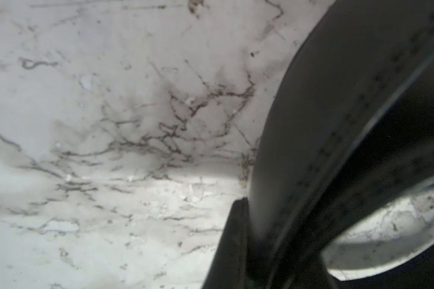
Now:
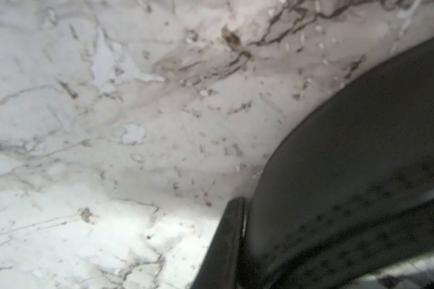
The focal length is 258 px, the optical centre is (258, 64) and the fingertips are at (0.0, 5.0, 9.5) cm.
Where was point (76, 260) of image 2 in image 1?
[148, 70]
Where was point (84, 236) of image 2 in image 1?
[177, 36]
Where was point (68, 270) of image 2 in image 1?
[130, 84]
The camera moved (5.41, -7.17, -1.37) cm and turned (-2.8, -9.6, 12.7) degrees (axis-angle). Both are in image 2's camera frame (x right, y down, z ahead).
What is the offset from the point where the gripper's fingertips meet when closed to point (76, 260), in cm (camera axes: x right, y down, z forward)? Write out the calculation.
In image 1: (148, 70)
Lens distortion: small
Corrected for the turn = (148, 70) rotated by (2.8, 9.6, -12.7) degrees = (198, 76)
Shift in y = 76 - 260 = -184 px
Pixels from centre = 76 - 64 = 12 px
Depth = (focal length * move down - pixels from centre * move ahead) / shift = (258 * (-7.17) - 12 * (-1.37)) / (-184) = (-1849.86 - (-16.44)) / (-184) = -1833.42 / (-184) = 10.0 cm
Right of the camera ≈ -7.1 cm
Down from the camera ≈ 7.1 cm
Offset = (right, down, depth) - fingertips = (-7.1, 7.1, 10.0) - (0.0, 5.0, 9.5) = (-7.1, 2.1, 0.5) cm
Would closing now pinch that exact spot? no
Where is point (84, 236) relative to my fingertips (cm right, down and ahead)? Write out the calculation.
In image 1: (177, 36)
Lens distortion: small
Corrected for the turn = (177, 36) rotated by (2.8, 9.6, -12.7) degrees = (217, 38)
Shift in y = 38 - 236 = -198 px
Pixels from centre = 38 - 64 = -26 px
Depth = (focal length * move down - pixels from centre * move ahead) / shift = (258 * (-7.17) - (-26) * (-1.37)) / (-198) = (-1849.86 - 35.62) / (-198) = -1885.48 / (-198) = 9.5 cm
Right of the camera ≈ -6.5 cm
Down from the camera ≈ 6.0 cm
Offset = (right, down, depth) - fingertips = (-6.5, 6.0, 9.5) - (0.0, 5.0, 9.5) = (-6.5, 1.0, 0.0) cm
Would closing now pinch that exact spot? no
